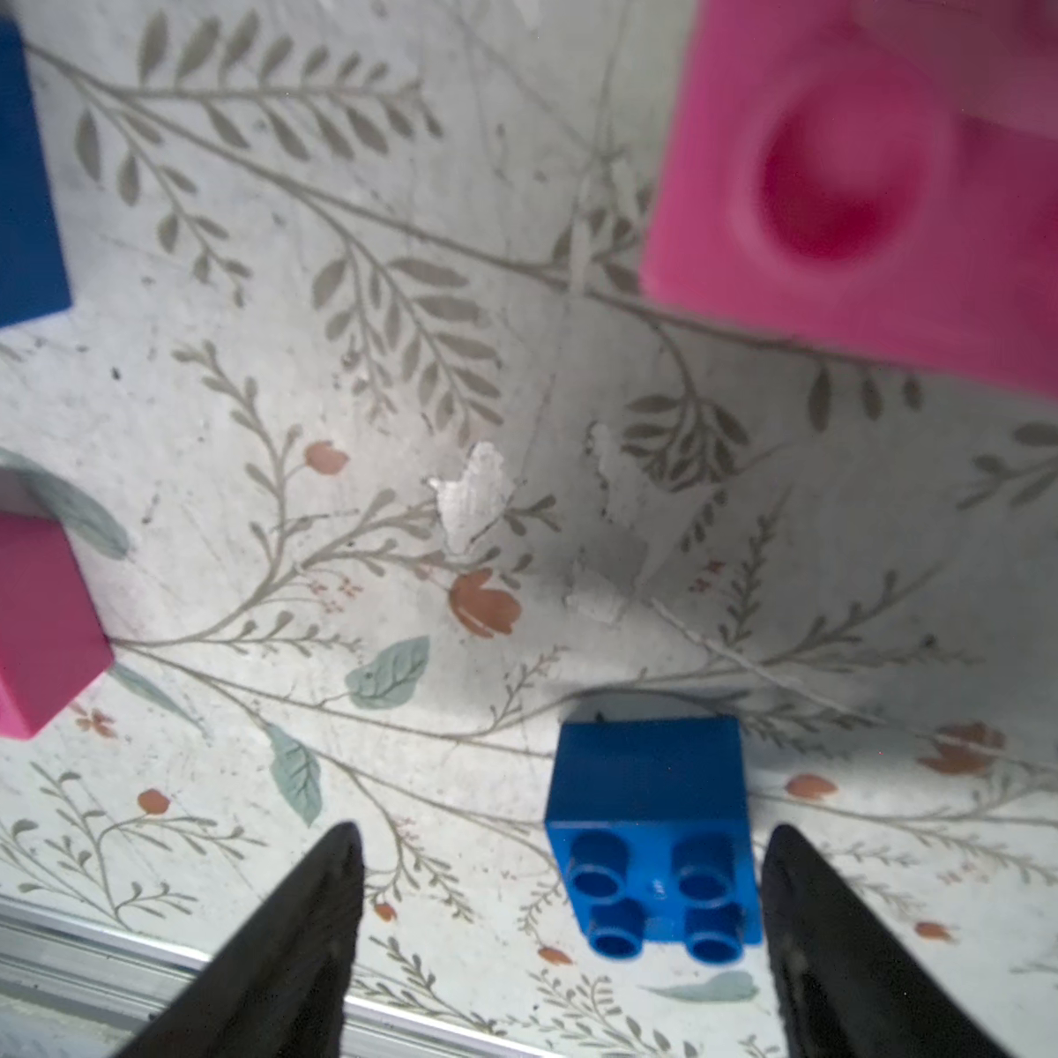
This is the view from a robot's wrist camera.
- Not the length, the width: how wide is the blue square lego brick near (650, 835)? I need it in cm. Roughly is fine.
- The estimated width of the blue square lego brick near (650, 835) is 3 cm.
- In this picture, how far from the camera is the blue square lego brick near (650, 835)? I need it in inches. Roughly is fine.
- The camera sees the blue square lego brick near (650, 835) at a depth of 4 in.
